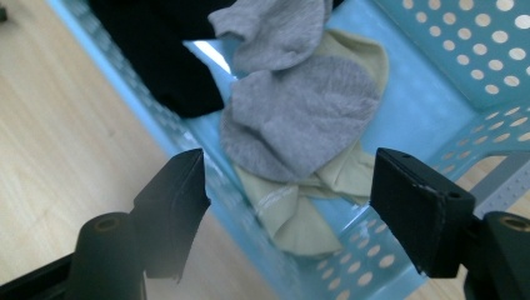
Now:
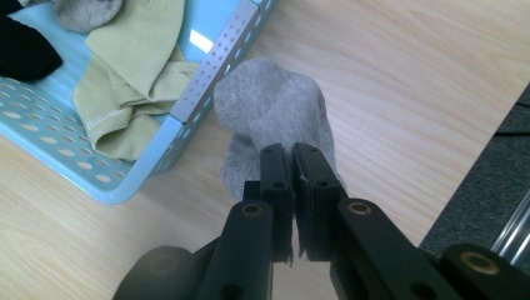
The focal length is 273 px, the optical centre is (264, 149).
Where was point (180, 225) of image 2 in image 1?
out of view
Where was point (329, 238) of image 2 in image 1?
on the gripper
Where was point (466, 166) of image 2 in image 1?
out of view
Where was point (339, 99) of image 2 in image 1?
hidden
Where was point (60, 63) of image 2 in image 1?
[221, 108]
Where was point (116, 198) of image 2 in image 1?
out of view
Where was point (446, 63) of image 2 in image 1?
out of view
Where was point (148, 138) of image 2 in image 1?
[311, 228]
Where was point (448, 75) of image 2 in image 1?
out of view
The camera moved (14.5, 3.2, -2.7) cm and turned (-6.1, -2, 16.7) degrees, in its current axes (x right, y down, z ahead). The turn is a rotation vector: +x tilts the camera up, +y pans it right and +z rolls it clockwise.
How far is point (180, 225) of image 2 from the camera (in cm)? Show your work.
Same point in image 1: out of view, so can't triangulate
Depth by eye ≈ 24.1 cm
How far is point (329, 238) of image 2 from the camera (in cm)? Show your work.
Same point in image 1: it moves with the camera, so can't triangulate
Depth by eye ≈ 7.9 cm
